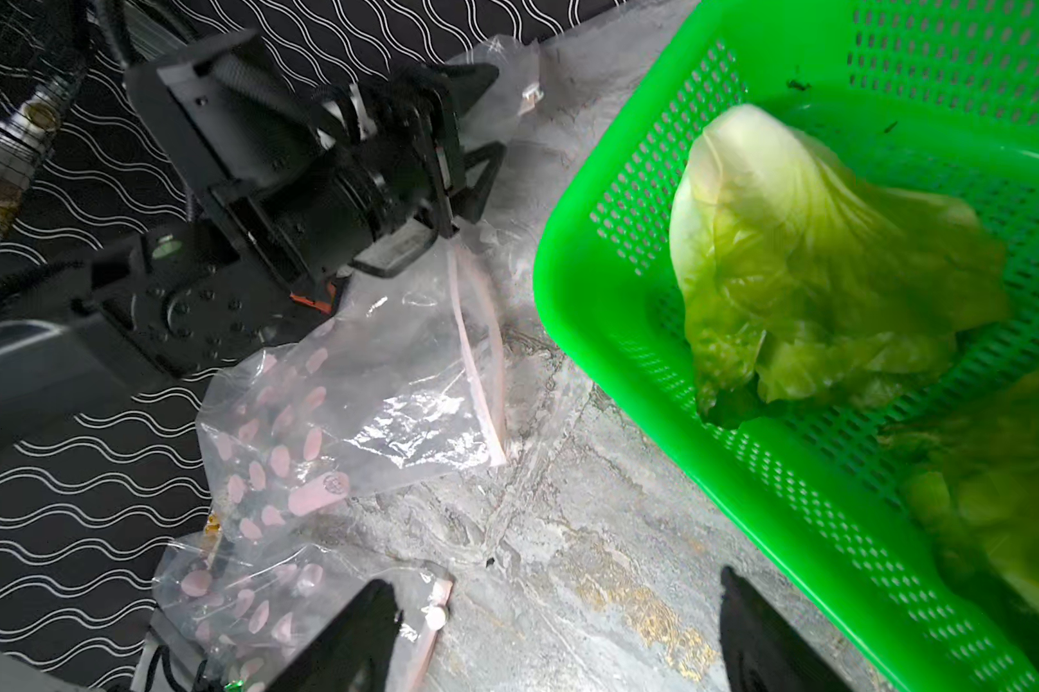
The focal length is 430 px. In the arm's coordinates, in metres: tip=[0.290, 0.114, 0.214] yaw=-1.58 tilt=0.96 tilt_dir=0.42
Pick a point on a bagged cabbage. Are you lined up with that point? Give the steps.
Bagged cabbage: at (837, 275)
Going straight down, the gripper lands at: (735, 568)
Offset right in the image: about 0.074 m
Offset up in the image: about 0.115 m
Image right, in the arm's axes = (cos(yaw), sin(yaw)) = (cos(-1.58), sin(-1.58)) = (-0.009, -1.000)
Image up, in the arm's axes = (-sin(yaw), cos(yaw)) = (1.000, -0.009)
Move = offset right * image right + offset up * image up = 0.074 * (-0.009, -1.000) + 0.115 * (1.000, -0.009) = (0.114, -0.075) m
New position = tip + move = (0.290, 0.114) + (0.114, -0.075) = (0.404, 0.039) m
Length of the move = sqrt(0.114^2 + (-0.075)^2) = 0.136 m
Lined up (within 0.02 m)? 0.136 >= 0.02, so no
